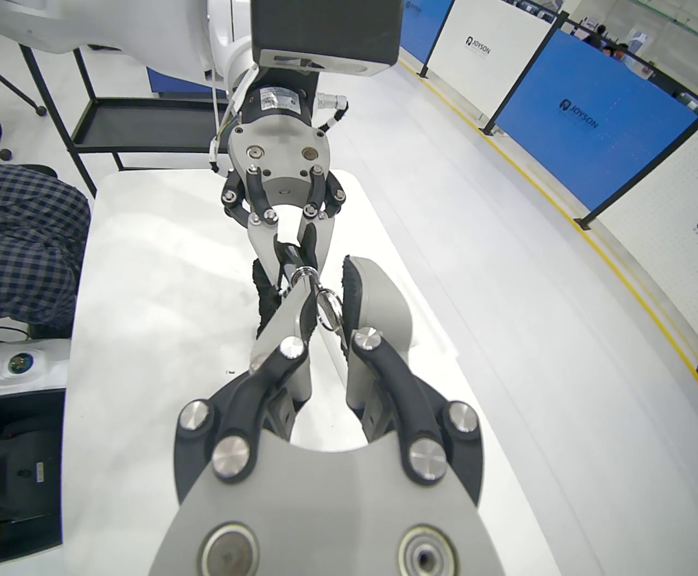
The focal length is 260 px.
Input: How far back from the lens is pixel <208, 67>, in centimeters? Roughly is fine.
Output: about 25 centimeters
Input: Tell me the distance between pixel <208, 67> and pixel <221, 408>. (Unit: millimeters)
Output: about 323 millimeters
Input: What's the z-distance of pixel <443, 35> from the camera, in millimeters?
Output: about 3023 millimeters
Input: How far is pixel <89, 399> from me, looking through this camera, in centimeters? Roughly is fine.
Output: about 32 centimeters
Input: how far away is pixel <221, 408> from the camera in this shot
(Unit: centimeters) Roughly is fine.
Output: about 7 centimeters
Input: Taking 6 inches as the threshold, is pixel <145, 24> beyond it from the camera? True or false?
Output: true
